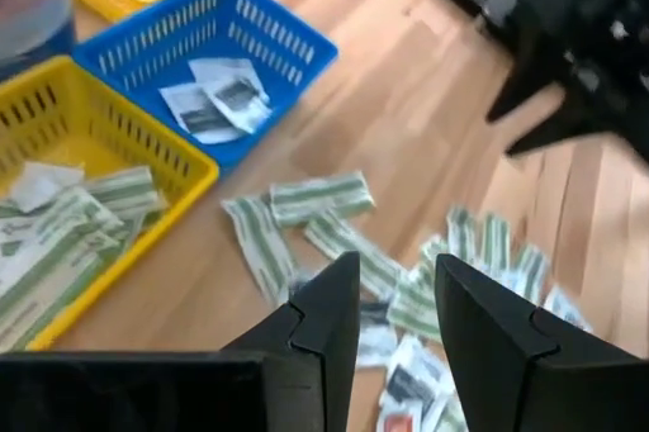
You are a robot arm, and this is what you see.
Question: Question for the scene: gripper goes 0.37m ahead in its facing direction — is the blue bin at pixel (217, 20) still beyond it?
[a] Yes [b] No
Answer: b

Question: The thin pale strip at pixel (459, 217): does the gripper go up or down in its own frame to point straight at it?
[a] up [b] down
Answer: b

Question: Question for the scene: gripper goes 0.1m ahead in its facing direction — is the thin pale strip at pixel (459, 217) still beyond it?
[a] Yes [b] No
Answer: a

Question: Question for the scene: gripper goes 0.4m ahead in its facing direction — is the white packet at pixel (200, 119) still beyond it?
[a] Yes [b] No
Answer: b

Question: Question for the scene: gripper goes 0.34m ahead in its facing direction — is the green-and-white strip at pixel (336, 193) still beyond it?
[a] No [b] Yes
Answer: a

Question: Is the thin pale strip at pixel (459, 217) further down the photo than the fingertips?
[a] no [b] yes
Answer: a

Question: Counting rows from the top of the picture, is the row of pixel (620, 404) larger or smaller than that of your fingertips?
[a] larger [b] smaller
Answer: a

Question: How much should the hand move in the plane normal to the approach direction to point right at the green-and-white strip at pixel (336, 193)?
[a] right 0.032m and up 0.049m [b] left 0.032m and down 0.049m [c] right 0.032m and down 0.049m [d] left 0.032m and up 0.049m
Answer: b

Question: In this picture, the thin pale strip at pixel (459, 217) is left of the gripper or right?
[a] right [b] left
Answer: a

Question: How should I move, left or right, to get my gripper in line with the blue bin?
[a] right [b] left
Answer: b

